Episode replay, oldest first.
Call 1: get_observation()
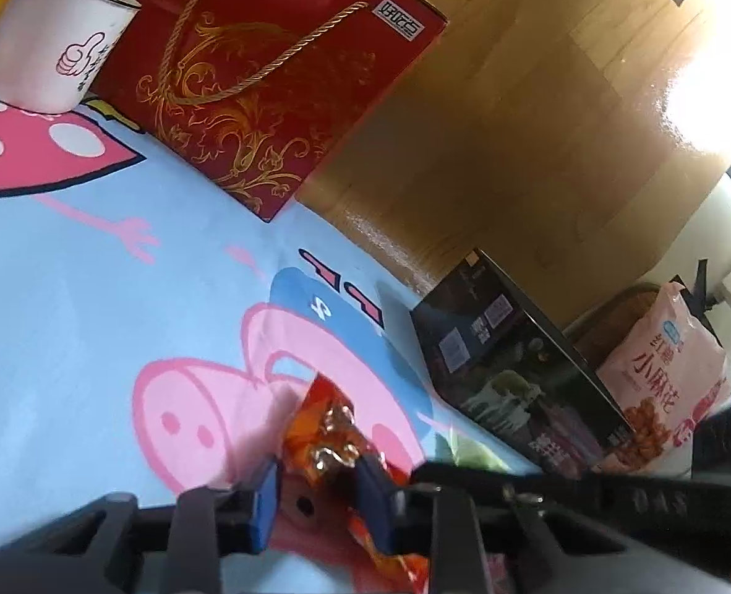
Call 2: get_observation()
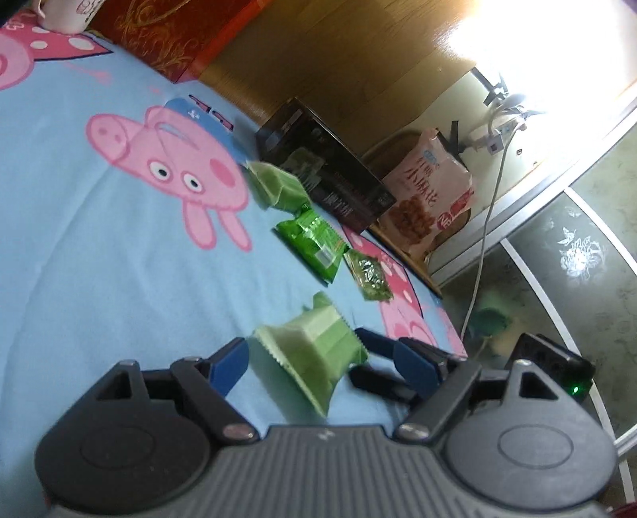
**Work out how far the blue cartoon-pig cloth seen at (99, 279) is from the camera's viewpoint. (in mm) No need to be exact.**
105

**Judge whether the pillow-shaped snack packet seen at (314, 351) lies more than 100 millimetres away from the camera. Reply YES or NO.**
YES

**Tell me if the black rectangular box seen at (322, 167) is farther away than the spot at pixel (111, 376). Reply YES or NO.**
YES

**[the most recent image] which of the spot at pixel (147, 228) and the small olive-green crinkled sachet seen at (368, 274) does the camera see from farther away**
small olive-green crinkled sachet seen at (368, 274)

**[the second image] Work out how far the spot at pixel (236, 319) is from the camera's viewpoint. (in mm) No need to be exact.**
162

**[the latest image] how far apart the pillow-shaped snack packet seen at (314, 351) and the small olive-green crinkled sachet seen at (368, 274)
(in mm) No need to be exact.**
205

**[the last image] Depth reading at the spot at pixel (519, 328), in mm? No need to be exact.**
632

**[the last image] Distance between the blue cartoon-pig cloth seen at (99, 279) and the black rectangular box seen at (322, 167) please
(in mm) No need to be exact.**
301

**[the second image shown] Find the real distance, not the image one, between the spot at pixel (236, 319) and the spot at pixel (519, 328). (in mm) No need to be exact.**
728

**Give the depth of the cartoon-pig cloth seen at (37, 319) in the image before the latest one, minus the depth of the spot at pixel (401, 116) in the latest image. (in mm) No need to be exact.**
-375

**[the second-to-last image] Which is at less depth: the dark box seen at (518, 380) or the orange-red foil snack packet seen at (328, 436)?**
orange-red foil snack packet

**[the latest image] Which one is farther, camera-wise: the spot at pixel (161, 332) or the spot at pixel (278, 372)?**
spot at pixel (278, 372)

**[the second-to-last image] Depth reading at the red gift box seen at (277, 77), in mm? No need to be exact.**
283

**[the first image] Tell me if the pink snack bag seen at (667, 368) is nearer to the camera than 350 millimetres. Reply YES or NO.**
NO

